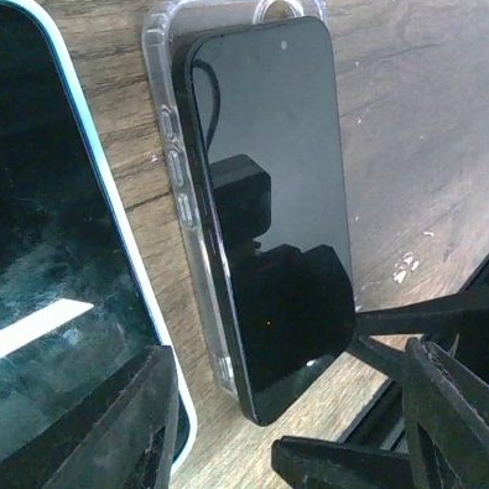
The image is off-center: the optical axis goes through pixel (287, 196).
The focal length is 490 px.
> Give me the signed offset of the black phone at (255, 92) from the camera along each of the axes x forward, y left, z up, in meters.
(0.159, 0.010, 0.034)
